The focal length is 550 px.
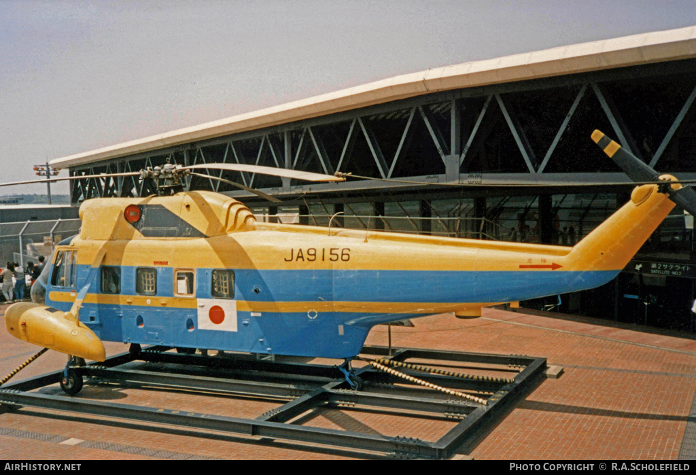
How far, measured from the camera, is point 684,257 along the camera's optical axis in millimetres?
18562

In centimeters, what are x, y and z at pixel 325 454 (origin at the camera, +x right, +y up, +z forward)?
(-37, -363, 920)

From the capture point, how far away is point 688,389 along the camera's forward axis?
1234cm

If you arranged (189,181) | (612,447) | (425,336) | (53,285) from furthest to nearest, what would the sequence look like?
(189,181)
(425,336)
(53,285)
(612,447)

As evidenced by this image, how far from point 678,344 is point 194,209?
14.7 metres

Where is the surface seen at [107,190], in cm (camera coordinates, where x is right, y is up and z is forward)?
(-2086, 406, 4775)

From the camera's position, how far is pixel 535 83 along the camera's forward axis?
17359 millimetres

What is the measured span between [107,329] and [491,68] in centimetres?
1339

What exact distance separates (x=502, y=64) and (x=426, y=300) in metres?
10.1

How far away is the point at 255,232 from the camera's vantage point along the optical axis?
11883 mm

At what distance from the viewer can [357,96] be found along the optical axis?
71.8ft

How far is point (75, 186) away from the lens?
51.1m

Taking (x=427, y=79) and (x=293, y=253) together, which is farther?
(x=427, y=79)

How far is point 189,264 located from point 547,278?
7.35 meters

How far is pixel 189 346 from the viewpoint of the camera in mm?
12031

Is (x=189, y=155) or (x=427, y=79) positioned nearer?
(x=427, y=79)

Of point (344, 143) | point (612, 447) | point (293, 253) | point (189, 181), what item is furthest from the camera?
point (189, 181)

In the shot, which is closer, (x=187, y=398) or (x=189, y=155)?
(x=187, y=398)

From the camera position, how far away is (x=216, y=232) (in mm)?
12062

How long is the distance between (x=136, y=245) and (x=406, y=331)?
10.7 metres

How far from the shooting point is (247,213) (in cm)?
1223

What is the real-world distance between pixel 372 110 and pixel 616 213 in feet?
48.1

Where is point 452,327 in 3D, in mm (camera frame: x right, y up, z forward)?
(3905, -3358, 20641)
